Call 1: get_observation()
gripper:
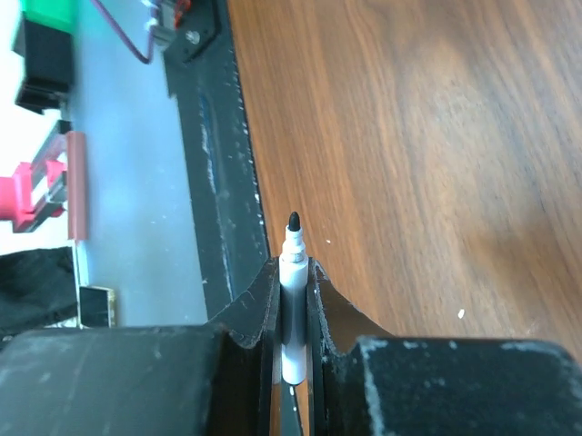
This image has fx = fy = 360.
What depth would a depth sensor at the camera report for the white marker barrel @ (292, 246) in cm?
12.5 cm
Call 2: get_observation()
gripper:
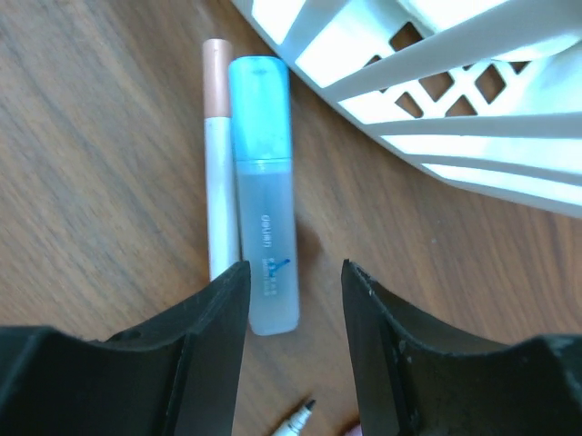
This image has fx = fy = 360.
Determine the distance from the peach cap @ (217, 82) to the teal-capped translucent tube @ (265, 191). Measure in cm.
4.7 cm
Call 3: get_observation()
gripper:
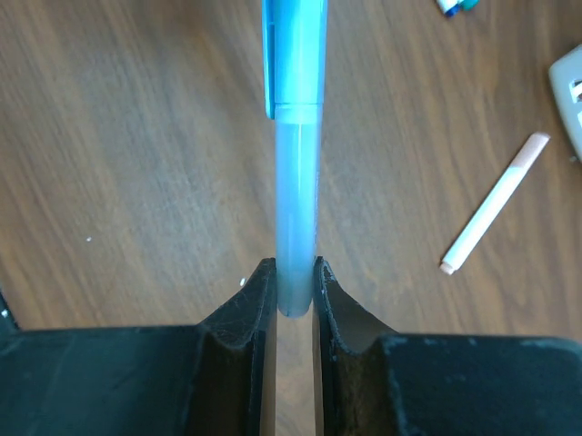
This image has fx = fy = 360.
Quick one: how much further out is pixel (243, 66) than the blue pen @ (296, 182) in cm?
12.0 cm
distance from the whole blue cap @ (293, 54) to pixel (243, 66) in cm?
14.8 cm
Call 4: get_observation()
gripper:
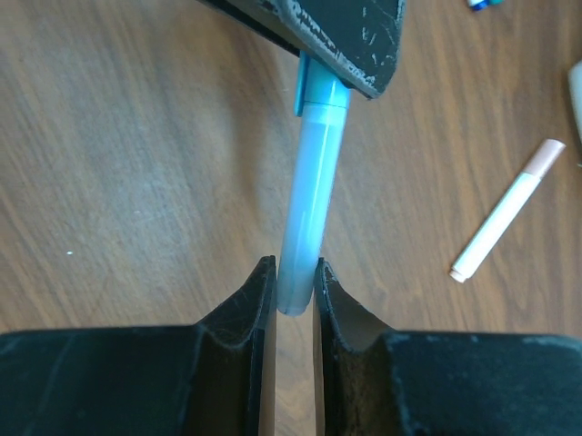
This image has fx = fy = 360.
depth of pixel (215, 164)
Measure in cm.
21.9 cm
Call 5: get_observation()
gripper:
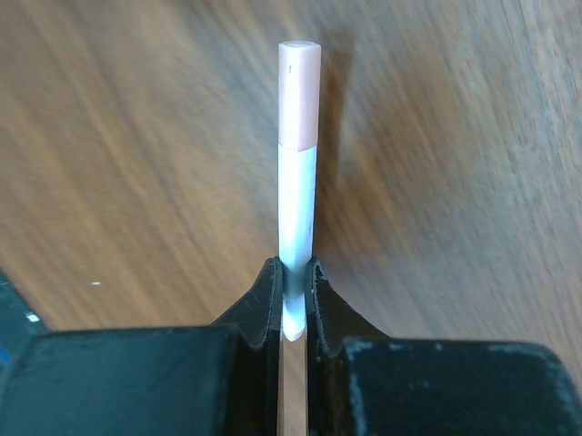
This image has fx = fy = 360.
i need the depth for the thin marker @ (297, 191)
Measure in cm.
11.9 cm
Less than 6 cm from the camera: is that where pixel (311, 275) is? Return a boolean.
False
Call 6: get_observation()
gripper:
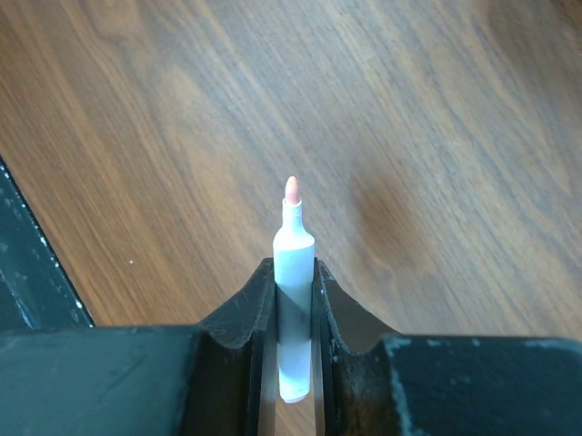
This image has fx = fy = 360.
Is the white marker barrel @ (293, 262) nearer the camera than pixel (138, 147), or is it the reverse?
The white marker barrel @ (293, 262)
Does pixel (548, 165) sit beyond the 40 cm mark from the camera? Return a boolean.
False
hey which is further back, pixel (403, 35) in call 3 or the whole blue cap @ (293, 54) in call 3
Pixel (403, 35) in call 3
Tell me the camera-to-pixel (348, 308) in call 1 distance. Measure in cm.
9.2 cm
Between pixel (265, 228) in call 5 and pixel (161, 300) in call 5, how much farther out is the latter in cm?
4.0 cm
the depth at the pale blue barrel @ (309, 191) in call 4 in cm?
12.5 cm
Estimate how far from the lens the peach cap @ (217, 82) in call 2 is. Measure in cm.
14.2 cm
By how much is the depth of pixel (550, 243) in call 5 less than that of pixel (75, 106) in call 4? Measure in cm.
6.5 cm
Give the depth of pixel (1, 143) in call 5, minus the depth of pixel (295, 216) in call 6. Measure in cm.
5.6 cm
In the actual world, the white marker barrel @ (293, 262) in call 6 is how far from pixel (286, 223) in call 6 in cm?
1.4 cm
